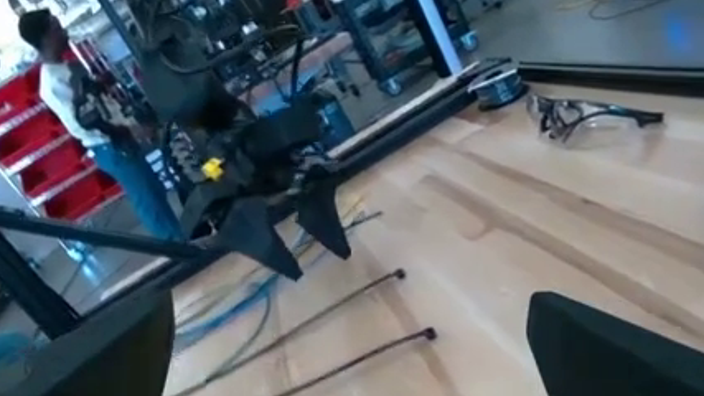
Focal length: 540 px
Which one is closer to the lens, the point at (18, 386) or the point at (600, 381), in this image? Answer in a sentence.

Comparing the point at (18, 386) and the point at (600, 381), the smaller distance from the camera belongs to the point at (18, 386).

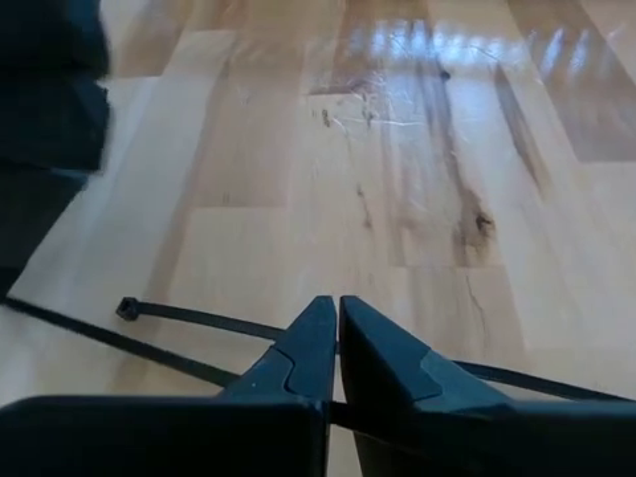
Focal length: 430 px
Which one is closer to the lens, the point at (47, 198) or the point at (591, 106), in this image? Answer in a sentence.

Comparing the point at (47, 198) and the point at (591, 106), the smaller distance from the camera belongs to the point at (47, 198).

